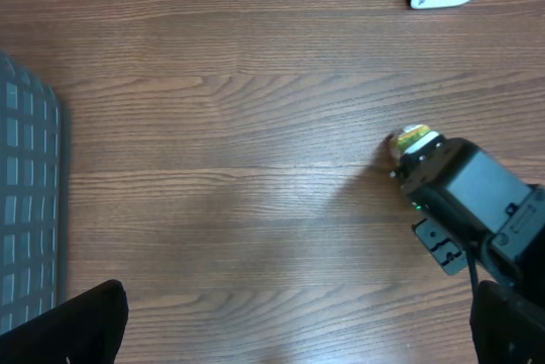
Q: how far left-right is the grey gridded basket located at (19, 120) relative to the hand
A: 10.9 inches left
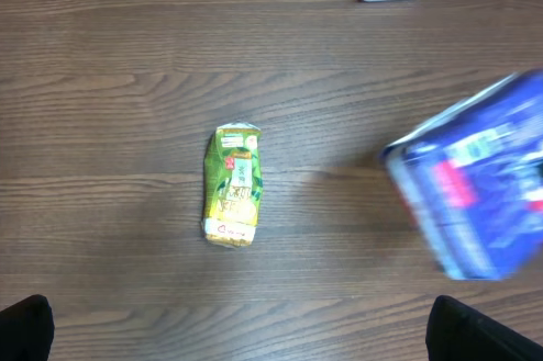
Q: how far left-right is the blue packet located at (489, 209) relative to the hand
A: 7.4 inches right
